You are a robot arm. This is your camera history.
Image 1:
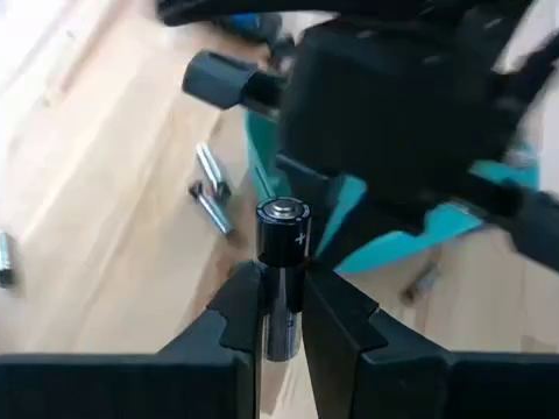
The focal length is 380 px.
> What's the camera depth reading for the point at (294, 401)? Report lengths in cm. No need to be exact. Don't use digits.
twenty-eight centimetres
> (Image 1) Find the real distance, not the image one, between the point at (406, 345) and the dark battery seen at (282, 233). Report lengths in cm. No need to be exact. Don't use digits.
four centimetres
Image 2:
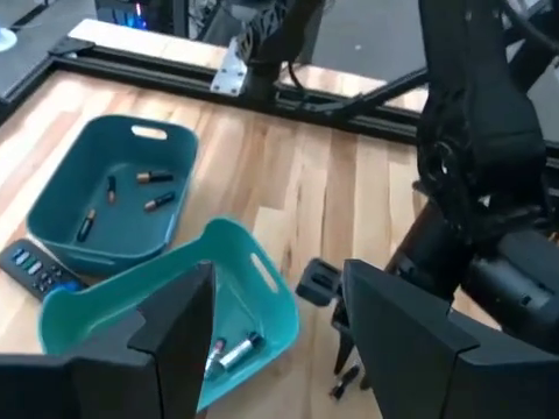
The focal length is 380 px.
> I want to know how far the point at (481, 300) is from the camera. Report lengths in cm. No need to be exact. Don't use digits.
twenty-seven centimetres
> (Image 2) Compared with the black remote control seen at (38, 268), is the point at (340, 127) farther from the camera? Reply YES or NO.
YES
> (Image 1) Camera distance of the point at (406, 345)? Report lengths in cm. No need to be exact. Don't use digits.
six centimetres
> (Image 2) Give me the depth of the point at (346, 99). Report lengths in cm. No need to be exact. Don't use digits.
sixty-nine centimetres
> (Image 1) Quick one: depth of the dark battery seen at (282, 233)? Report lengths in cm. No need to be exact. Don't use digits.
nine centimetres
